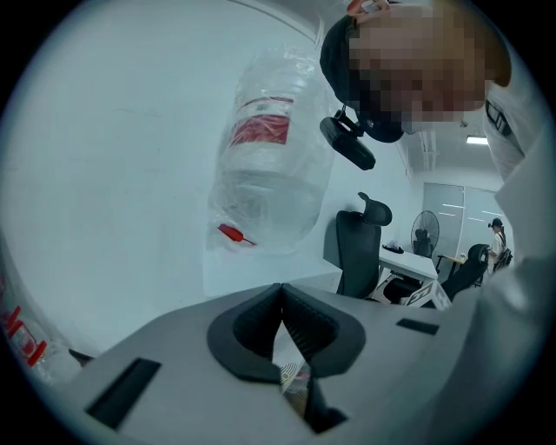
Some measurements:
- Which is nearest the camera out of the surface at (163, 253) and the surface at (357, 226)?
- the surface at (163, 253)
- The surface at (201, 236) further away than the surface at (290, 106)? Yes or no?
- yes
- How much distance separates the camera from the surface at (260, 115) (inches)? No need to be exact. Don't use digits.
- seven inches
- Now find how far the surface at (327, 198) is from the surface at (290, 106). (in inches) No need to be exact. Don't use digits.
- nineteen inches
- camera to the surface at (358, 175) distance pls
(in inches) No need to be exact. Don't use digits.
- twenty-nine inches
